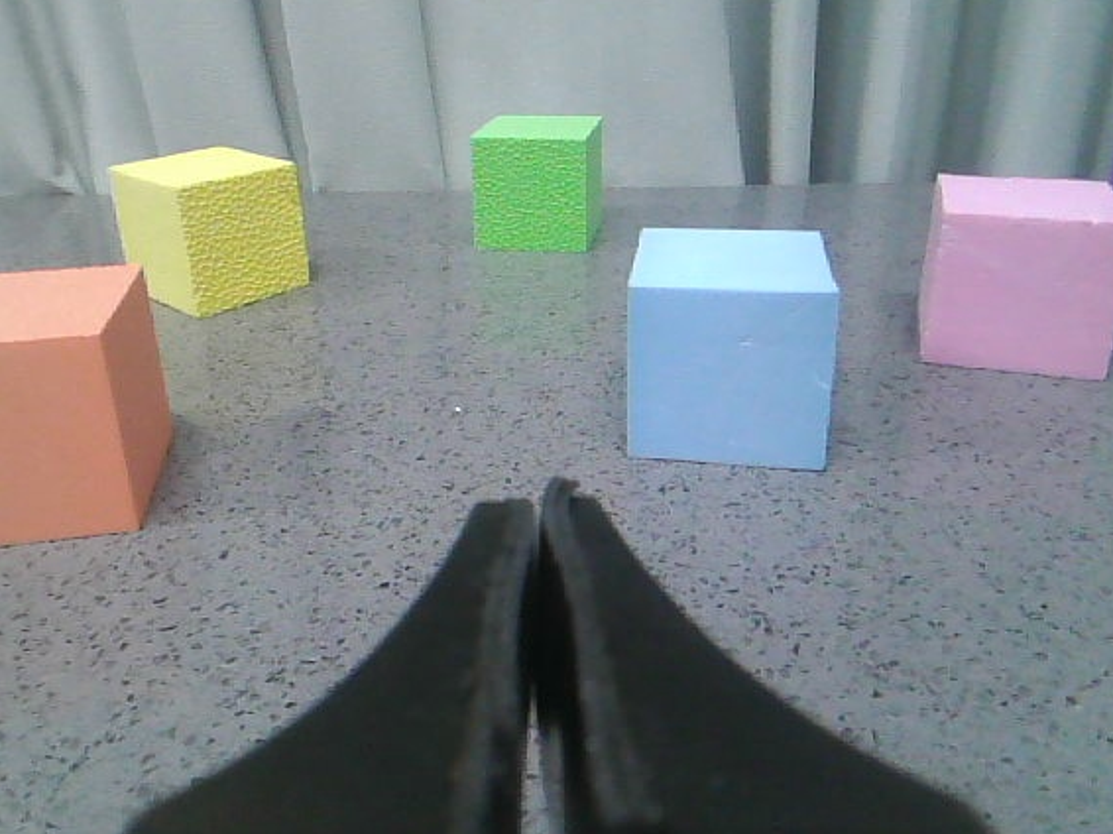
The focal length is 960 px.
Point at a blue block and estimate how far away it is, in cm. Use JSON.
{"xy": [732, 307], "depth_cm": 28.6}
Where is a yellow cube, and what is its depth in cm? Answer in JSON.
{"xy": [211, 223], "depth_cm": 42.6}
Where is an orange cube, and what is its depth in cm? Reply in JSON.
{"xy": [36, 410], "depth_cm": 26.2}
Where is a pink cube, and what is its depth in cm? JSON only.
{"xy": [1029, 254], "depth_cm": 34.4}
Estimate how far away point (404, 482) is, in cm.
30.2
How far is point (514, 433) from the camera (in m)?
0.330
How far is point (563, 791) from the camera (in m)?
0.090
